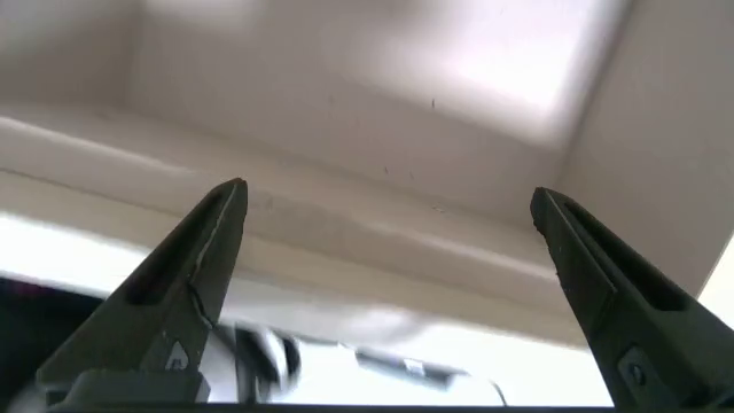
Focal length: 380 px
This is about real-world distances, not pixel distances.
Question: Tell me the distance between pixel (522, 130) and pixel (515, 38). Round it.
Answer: 7 centimetres

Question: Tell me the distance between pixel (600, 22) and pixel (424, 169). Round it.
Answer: 17 centimetres

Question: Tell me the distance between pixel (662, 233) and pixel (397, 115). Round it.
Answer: 18 centimetres

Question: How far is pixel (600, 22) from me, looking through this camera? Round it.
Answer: 28 centimetres

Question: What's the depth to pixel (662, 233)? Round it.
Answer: 20 centimetres

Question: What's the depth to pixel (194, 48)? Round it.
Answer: 26 centimetres

